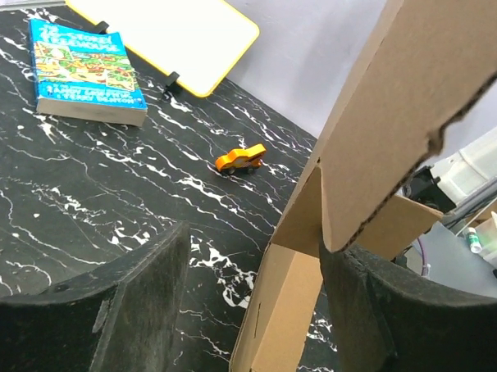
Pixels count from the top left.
lateral correction for the blue book: left
the orange toy side relative to gripper (left/right): left
forward end effector travel left to the orange toy: 27.4 cm
